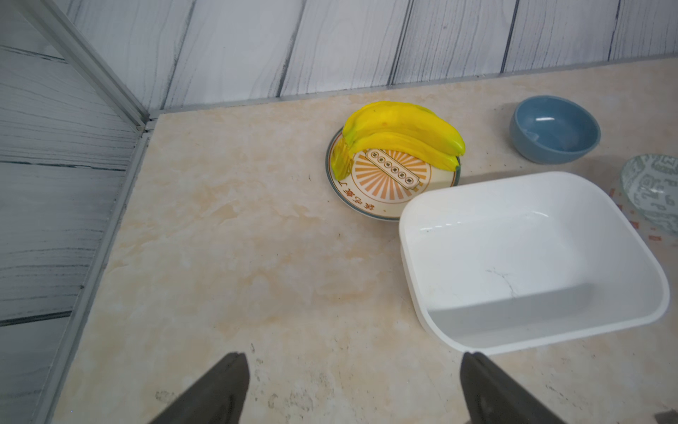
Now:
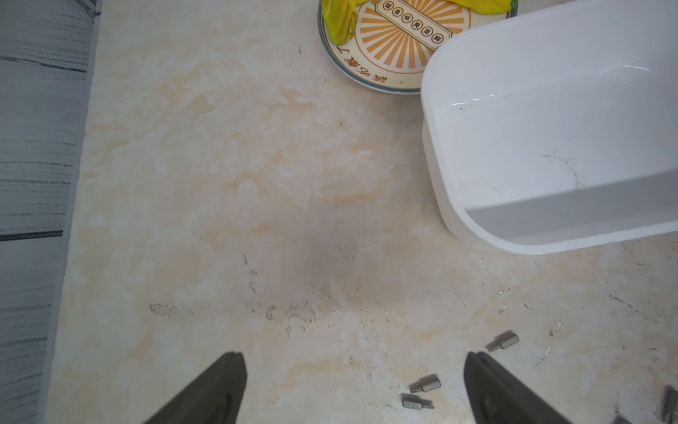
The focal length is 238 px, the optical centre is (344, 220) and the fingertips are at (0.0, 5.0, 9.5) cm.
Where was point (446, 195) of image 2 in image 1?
[416, 298]
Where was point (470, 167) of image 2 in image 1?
[435, 276]
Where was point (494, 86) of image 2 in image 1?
[450, 218]
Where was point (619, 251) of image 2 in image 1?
[548, 348]
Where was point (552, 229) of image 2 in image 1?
[498, 329]
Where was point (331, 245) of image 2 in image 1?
[328, 337]
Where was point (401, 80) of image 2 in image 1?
[384, 209]
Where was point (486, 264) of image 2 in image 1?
[453, 356]
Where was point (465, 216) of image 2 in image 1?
[427, 316]
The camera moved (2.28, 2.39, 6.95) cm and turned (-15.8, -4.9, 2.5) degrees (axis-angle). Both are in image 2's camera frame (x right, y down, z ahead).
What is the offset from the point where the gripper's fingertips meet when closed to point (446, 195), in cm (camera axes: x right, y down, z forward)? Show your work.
Match in image 1: (416, 298)
Lens distortion: small, but non-square pixels can throw off triangulation
Depth by eye ≈ 16.2 cm
Right of the camera = (x - centre x) · depth / focal length = (446 - 344) · 16.2 / 238 = 6.9 cm
Down from the camera = (y - centre y) · depth / focal length = (195 - 220) · 16.2 / 238 = -1.7 cm
From the fingertips = (right, down, depth) - fingertips = (6.9, -1.7, 16.2) - (0.0, 5.0, 9.5) = (6.9, -6.7, 6.7) cm
Between the fingers? no
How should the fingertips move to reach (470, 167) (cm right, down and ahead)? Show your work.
Match in image 1: (435, 276)
Lens distortion: small, but non-square pixels can throw off triangulation
Depth by eye ≈ 21.9 cm
Right of the camera ≈ 11.6 cm
Down from the camera ≈ -4.6 cm
From the fingertips = (right, down, depth) - fingertips = (11.6, -4.6, 21.9) - (0.0, 5.0, 9.5) = (11.6, -9.6, 12.4) cm
Between the fingers? no
